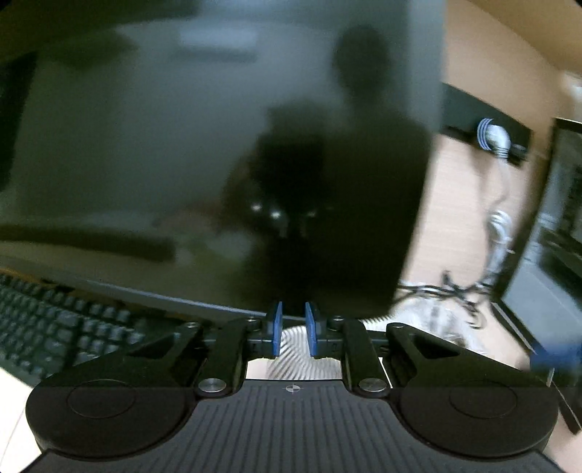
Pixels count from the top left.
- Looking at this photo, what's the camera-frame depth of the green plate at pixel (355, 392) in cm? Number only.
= not in the image
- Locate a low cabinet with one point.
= not visible
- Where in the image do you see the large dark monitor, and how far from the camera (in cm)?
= (203, 152), 19.4 centimeters
